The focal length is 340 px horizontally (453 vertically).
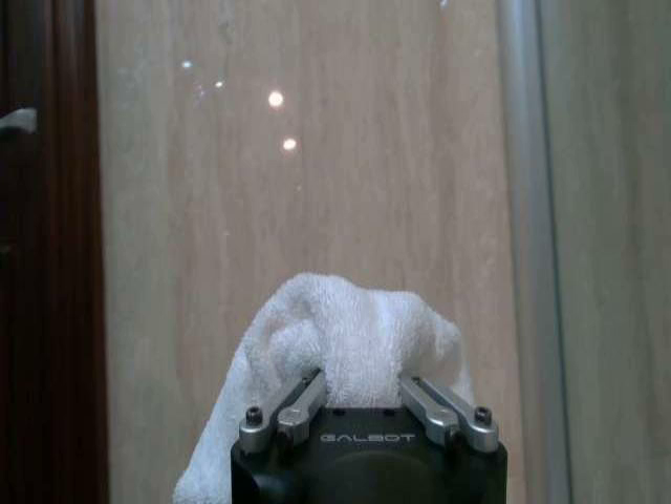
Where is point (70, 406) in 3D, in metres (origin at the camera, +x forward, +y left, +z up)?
(0.371, 0.291, -0.124)

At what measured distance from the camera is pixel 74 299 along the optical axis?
14.87 inches

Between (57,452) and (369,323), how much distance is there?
1.362 ft

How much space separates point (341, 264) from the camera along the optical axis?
0.355m

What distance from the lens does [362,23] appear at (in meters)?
0.361

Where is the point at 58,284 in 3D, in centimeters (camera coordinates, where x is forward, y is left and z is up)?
(38.0, 31.2, -2.3)

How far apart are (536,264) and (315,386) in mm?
309

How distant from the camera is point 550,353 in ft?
1.151

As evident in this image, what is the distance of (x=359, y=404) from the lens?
138 mm

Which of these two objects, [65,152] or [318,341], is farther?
[65,152]

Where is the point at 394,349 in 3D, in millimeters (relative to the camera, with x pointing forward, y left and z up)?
(147, -25, -30)

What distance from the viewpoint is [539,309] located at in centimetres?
35.1

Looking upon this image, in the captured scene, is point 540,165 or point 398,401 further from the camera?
point 540,165

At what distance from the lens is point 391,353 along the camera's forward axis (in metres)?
0.147

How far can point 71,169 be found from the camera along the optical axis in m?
0.384

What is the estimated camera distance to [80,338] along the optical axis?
0.375 metres

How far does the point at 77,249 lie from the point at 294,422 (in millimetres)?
385

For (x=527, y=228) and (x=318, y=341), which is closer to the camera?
(x=318, y=341)

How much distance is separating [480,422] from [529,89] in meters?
0.338

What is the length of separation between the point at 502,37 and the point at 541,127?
0.273 feet

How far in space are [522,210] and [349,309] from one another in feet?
0.938
